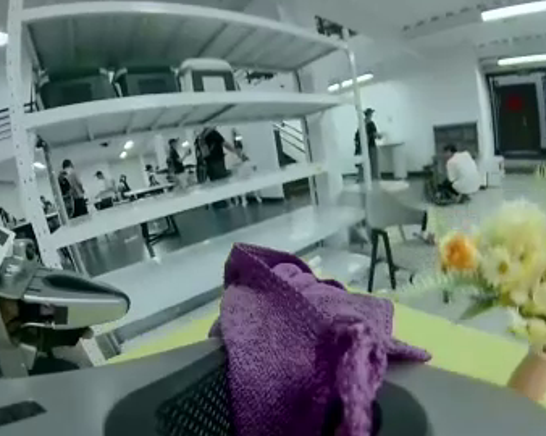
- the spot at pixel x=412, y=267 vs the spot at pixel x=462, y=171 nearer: the spot at pixel x=412, y=267
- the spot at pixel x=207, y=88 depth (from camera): 3.6 ft
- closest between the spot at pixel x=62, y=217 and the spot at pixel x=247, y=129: the spot at pixel x=62, y=217
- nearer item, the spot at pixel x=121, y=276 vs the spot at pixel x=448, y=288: the spot at pixel x=448, y=288
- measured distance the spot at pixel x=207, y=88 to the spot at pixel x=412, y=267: 4.7 ft
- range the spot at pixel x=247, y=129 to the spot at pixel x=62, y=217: 12.3 ft
